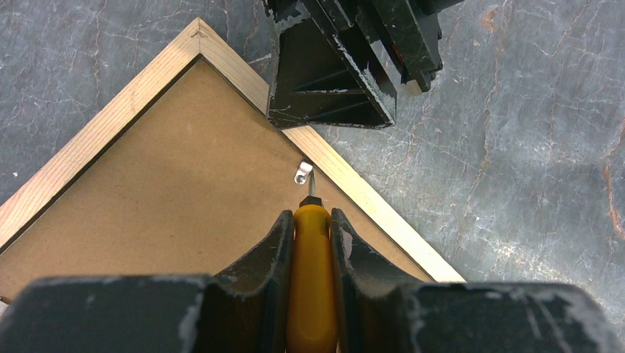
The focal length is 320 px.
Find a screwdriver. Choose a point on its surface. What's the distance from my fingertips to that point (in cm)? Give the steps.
Where the fingertips would meet: pixel (313, 217), depth ≈ 14.9 cm
Screwdriver: pixel (311, 316), depth ≈ 8.0 cm
Ahead = object depth - fingertip depth = 8.0 - 14.9 = -6.9 cm
Right of the fingertips ≈ 0.0 cm
Down from the fingertips ≈ 1.6 cm
Total distance = √(ahead² + right² + down²) = √((-6.9)² + 0.0² + 1.6²) = 7.1 cm
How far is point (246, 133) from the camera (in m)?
0.20
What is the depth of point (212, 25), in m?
0.21
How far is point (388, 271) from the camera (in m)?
0.08
